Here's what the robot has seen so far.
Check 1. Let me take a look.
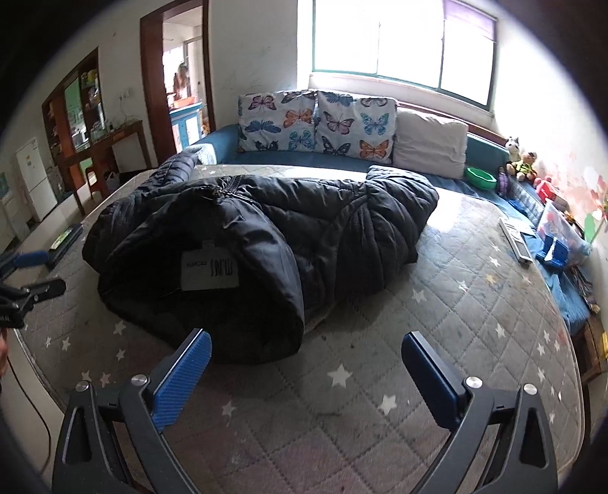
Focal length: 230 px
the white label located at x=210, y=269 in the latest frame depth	8 inches
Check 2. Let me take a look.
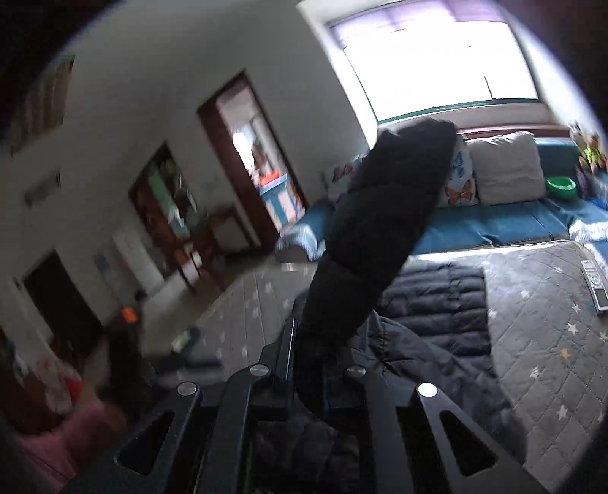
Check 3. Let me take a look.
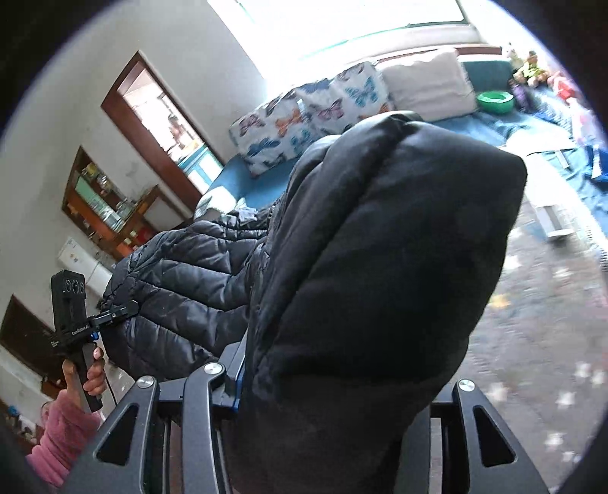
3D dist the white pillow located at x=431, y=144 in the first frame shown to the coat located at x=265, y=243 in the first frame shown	66 inches
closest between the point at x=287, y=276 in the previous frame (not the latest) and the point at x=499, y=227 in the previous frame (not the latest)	the point at x=287, y=276 in the previous frame (not the latest)
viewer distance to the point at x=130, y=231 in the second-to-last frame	118 inches
